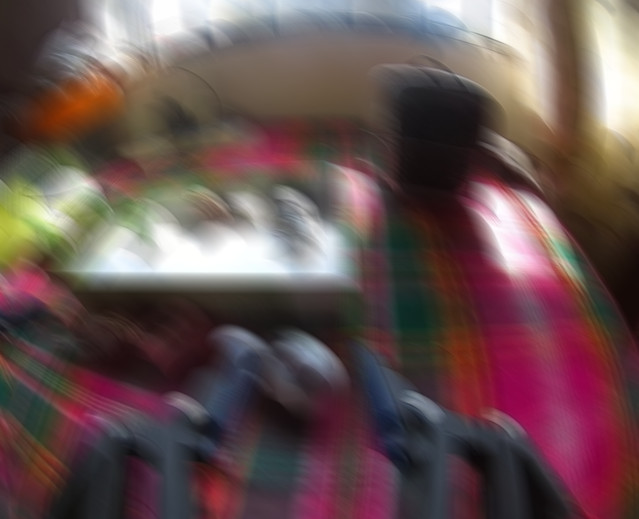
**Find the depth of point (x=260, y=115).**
It's roughly 52.1 centimetres from the lens.

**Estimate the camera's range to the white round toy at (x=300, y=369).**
Roughly 13.4 centimetres from the viewpoint.

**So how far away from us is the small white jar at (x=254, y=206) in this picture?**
I'd estimate 25.6 centimetres.

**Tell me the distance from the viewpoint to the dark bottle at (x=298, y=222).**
Depth: 22.5 centimetres.

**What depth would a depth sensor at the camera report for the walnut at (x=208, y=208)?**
I'd say 25.0 centimetres.

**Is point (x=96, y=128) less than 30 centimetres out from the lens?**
No

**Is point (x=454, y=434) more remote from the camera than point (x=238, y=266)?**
No

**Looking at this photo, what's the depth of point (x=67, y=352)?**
Somewhere near 15.1 centimetres.

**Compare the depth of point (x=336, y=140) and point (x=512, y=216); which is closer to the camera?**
It looks like point (x=512, y=216) is nearer.

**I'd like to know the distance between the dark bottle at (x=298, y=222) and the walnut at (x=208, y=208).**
9.2 centimetres or so.

